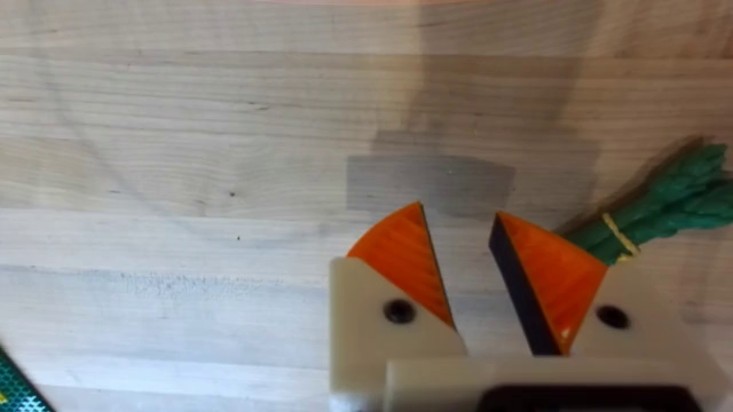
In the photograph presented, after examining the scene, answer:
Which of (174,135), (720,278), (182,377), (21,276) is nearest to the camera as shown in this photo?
(174,135)

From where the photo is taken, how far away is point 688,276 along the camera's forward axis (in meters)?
0.234

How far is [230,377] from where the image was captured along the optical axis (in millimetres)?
326

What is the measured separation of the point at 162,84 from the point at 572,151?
0.642 ft

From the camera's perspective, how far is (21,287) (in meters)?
0.286

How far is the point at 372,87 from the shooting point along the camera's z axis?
18.8 centimetres

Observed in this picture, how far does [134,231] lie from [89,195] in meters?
0.031

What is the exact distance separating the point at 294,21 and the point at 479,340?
0.221 m

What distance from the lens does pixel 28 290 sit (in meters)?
0.287

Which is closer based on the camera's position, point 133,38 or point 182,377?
point 133,38

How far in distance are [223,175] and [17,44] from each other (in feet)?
0.348

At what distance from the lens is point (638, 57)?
0.172 metres

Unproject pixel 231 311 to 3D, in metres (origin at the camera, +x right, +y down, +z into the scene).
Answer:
(-0.089, 0.069, 0.282)

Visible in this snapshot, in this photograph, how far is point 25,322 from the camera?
1.007 feet

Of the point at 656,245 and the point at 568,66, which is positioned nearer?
the point at 568,66

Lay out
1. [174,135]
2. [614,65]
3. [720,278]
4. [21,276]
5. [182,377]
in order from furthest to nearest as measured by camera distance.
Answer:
[182,377], [21,276], [720,278], [174,135], [614,65]

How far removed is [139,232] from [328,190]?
12.1 centimetres

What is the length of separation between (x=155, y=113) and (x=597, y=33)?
0.659 ft

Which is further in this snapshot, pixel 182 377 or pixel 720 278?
pixel 182 377

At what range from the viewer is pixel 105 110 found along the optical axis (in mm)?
205

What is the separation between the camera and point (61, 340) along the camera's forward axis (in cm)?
31.6

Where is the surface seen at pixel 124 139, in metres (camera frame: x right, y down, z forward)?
(-0.122, -0.036, 0.214)

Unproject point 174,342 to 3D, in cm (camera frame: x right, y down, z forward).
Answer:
(-13.9, 9.7, 30.6)
